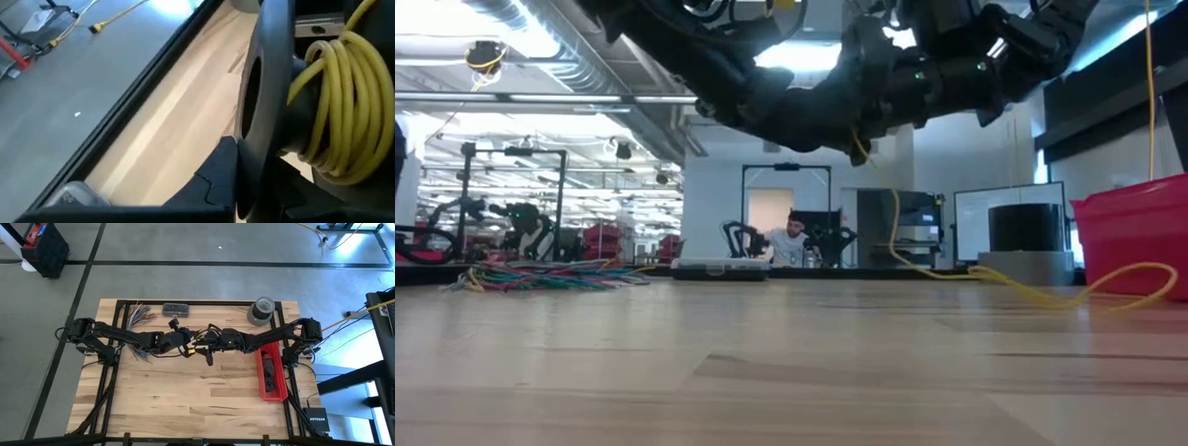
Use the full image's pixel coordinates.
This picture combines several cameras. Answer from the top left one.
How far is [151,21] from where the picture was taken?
243.1cm

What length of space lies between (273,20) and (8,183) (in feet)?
6.717

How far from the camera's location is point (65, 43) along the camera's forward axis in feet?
9.115

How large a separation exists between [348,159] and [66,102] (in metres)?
2.209

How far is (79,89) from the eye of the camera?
2.123 m

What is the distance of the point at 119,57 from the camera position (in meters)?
2.220

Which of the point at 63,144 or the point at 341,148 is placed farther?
the point at 63,144

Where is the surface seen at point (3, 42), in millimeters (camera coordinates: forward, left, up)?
(2678, 1799, 642)

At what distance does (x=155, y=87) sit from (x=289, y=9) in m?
0.371

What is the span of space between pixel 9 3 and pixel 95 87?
272.9cm

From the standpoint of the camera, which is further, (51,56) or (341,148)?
(51,56)

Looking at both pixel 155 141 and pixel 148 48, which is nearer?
pixel 155 141

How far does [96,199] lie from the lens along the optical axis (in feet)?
1.005

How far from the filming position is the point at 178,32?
0.471 m

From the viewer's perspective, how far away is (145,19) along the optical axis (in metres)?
2.500

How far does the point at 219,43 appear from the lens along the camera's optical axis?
447mm

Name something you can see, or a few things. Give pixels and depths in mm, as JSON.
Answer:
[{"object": "spool", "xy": [277, 74], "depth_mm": 73}]

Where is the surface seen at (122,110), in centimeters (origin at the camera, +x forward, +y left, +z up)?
(40.2, 10.4, 0.2)
